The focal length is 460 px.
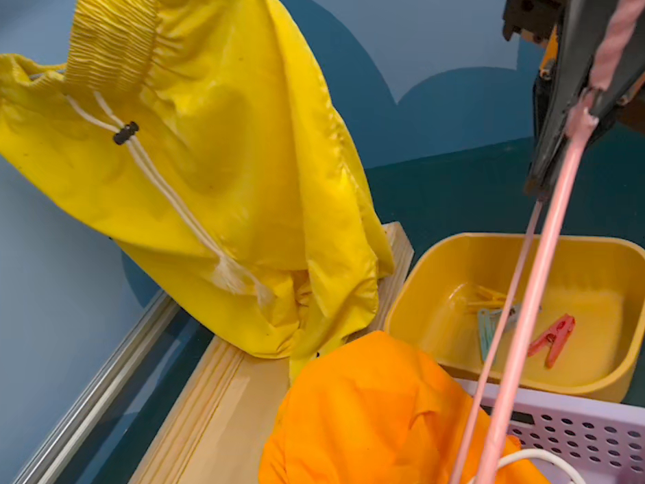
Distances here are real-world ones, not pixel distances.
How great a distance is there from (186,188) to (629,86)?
1.287 feet

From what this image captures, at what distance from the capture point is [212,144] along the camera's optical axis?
0.418 meters

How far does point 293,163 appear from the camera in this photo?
403mm

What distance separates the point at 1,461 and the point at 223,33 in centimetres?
53.6

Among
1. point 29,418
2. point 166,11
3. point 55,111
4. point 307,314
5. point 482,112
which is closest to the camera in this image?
point 166,11

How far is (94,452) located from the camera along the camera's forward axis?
63.8 centimetres

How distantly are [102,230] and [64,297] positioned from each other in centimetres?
17.8

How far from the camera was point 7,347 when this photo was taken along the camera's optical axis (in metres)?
0.609

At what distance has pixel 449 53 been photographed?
0.719 meters

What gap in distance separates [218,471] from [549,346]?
0.375m

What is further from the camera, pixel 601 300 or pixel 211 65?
pixel 601 300

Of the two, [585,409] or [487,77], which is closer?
[585,409]

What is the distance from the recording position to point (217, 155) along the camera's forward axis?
42.7cm

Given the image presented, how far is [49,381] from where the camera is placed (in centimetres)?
63.8

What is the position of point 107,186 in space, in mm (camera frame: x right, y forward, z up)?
(-210, 527, 47)

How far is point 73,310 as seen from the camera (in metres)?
0.666

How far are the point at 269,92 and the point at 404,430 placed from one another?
24.9 cm

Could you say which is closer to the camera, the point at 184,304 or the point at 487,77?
the point at 184,304

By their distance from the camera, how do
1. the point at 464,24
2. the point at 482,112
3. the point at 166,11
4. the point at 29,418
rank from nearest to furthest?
the point at 166,11 < the point at 29,418 < the point at 464,24 < the point at 482,112

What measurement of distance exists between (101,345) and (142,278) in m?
0.104

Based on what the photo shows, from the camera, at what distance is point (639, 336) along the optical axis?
0.308m

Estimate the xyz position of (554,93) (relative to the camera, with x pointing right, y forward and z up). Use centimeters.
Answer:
(9.1, 17.3, 5.4)

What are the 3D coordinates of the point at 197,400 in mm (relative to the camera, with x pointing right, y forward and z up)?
(-147, 582, -184)
